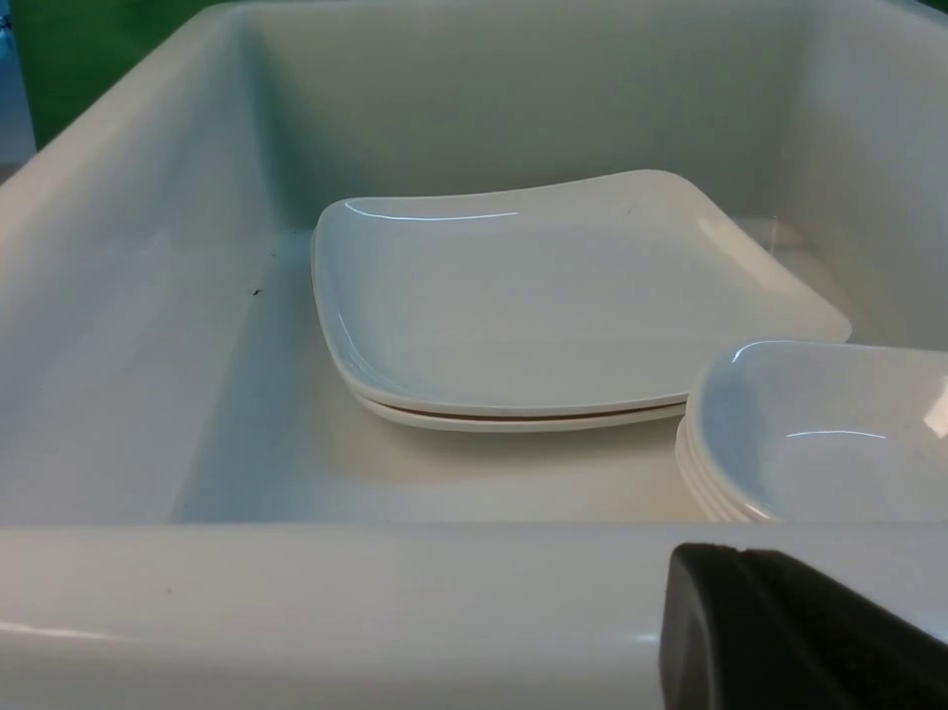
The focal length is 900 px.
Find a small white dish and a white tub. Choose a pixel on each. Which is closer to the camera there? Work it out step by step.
Small white dish: at (535, 302), depth ≈ 47.6 cm
White tub: at (69, 390), depth ≈ 29.6 cm
Comparison: 29.6 < 47.6
Closer to the camera: white tub
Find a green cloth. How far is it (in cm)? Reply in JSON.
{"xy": [87, 38], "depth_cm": 59.8}
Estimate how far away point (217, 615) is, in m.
0.136
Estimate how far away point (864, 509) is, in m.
0.321
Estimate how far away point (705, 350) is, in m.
0.432
